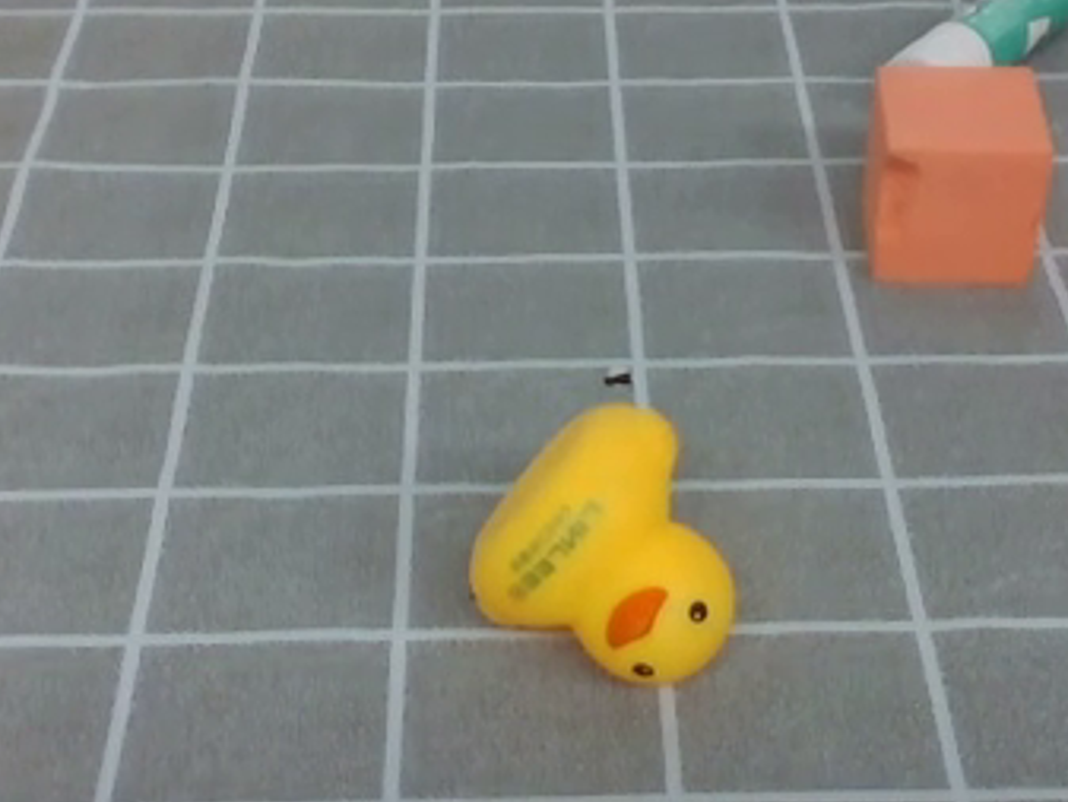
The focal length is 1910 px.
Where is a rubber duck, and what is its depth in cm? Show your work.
Pixel: (578, 549)
Endpoints: (513, 488), (735, 590)
Size in the image = sqrt((735 - 513)^2 + (590 - 488)^2) = 244 px
Real size ≈ 4.4 cm
Depth = focal length * real size / size in the image = 1910 * 4.4 / 244 = 34.4 cm
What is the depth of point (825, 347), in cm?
42.7
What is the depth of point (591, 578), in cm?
33.5
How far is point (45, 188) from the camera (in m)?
0.469
